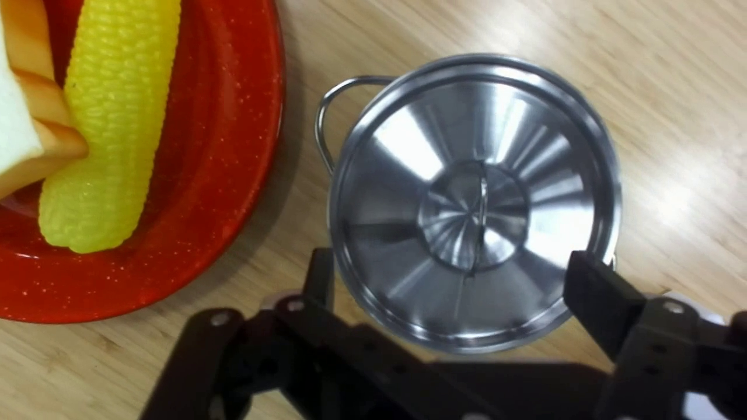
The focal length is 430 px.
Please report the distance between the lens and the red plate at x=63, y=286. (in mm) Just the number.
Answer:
235
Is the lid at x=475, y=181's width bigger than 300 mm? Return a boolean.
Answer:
False
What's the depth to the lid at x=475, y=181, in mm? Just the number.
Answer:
188
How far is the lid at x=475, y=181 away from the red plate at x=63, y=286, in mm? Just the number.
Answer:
227
